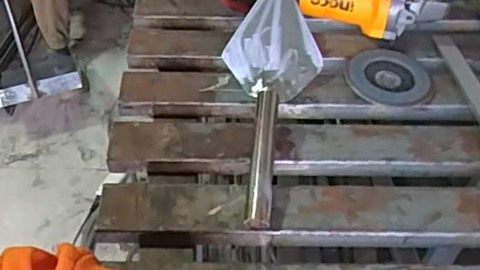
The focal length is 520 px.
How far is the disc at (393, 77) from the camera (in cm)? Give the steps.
Opposite edges: (344, 70), (431, 85)
Actual size ≈ 10.0 cm
Size in the image = √((431 - 344)² + (85 - 70)²) = 88 px
Distance from the camera = focal length · actual size / size in the image = 520 · 10.0 / 88 = 59.1 cm
